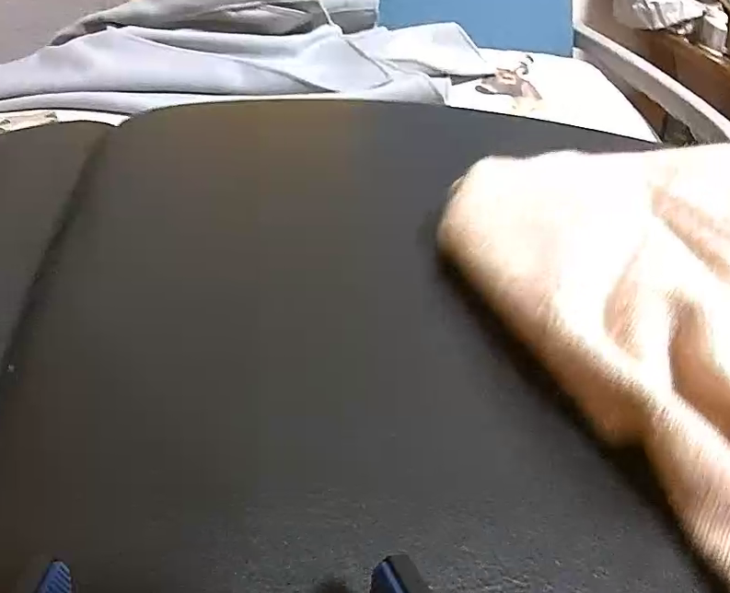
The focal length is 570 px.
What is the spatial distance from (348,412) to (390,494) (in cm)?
3.4

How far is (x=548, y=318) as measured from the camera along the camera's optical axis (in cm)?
21.2

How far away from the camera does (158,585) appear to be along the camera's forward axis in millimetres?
135

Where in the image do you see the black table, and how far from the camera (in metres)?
[195, 339], 0.211 metres

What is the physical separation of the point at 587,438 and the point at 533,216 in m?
0.11

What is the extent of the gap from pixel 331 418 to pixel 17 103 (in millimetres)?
672

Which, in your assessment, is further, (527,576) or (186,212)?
(186,212)

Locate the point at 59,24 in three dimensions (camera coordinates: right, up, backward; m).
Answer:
(-0.444, 0.465, -0.742)

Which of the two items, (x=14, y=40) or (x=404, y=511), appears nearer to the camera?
(x=404, y=511)

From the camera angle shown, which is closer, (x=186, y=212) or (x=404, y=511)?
(x=404, y=511)

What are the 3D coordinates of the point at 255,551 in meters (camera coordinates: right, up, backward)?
(-0.030, -0.072, -0.148)

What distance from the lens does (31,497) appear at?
15.0 centimetres

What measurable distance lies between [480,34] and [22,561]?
0.97 meters

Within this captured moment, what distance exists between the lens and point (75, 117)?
0.60 metres

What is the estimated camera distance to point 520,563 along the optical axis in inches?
6.08

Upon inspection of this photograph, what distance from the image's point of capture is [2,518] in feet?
0.47

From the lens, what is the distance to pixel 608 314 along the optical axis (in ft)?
0.70

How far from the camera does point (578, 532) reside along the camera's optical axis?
16.4 centimetres
